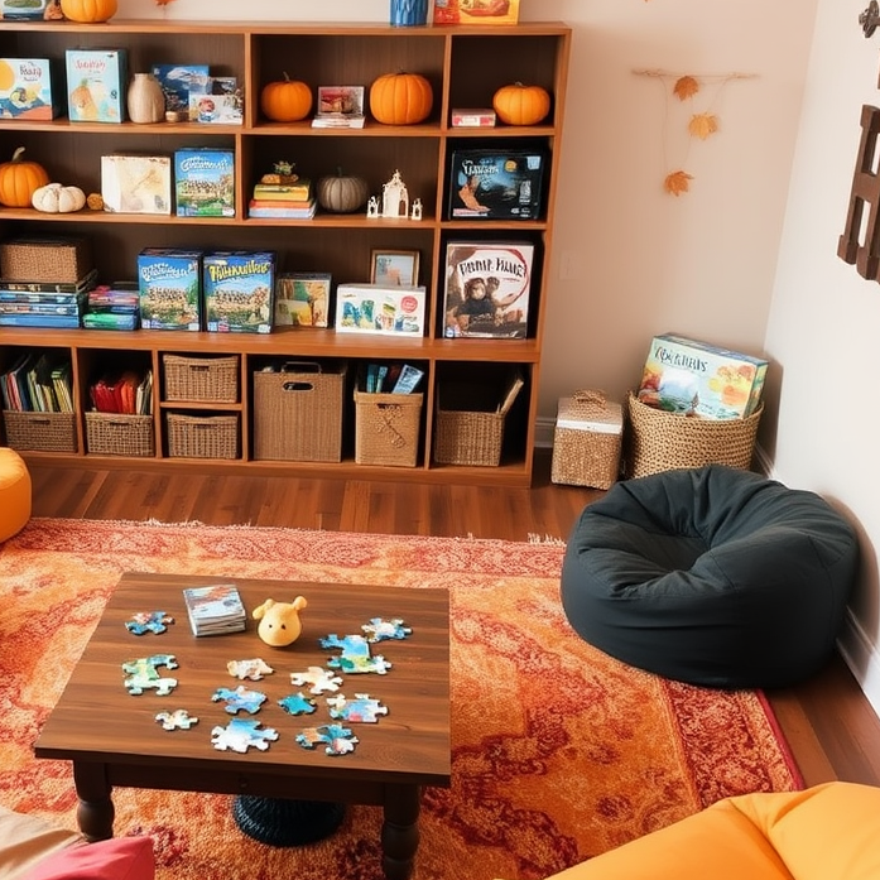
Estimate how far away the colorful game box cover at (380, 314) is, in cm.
466.8
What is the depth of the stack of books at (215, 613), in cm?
300.4
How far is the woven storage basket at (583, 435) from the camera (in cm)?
464.5
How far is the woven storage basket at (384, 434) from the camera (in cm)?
468.0
